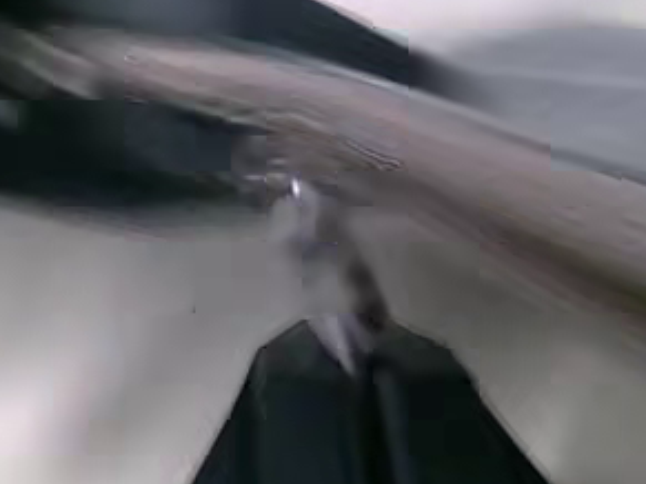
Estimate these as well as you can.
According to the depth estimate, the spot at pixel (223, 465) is 69 millimetres from the camera.
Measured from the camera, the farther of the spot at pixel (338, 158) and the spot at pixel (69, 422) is the spot at pixel (69, 422).
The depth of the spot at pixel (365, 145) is 83 millimetres.
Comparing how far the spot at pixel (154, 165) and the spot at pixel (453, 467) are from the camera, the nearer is the spot at pixel (453, 467).
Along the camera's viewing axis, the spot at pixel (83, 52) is 100 millimetres out.
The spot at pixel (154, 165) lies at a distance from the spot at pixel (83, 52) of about 16 millimetres.
